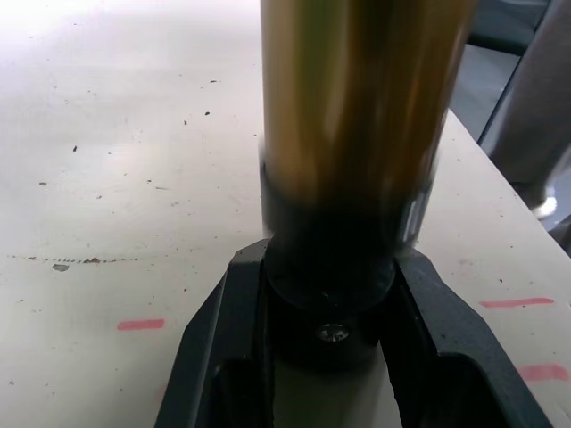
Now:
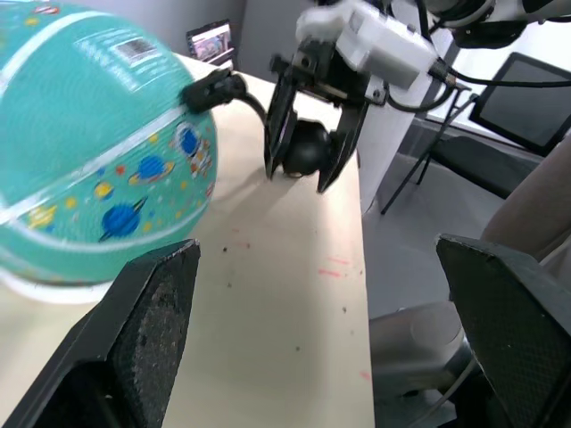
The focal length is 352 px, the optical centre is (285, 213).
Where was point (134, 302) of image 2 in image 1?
on the gripper
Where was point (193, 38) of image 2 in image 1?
out of view
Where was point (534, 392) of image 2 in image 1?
on the gripper
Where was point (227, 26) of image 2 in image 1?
out of view
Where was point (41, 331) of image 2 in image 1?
out of view
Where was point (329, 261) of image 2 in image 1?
[471, 301]
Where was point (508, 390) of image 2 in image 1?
on the gripper
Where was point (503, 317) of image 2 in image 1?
on the gripper
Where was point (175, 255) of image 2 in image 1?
on the gripper
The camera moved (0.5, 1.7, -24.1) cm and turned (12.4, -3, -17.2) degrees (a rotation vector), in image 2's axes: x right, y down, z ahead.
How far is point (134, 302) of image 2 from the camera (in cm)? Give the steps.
Same point in image 1: it moves with the camera, so can't triangulate
Estimated depth: about 6.3 cm
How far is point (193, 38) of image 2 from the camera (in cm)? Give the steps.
Same point in image 1: out of view, so can't triangulate
Estimated depth: about 80.6 cm
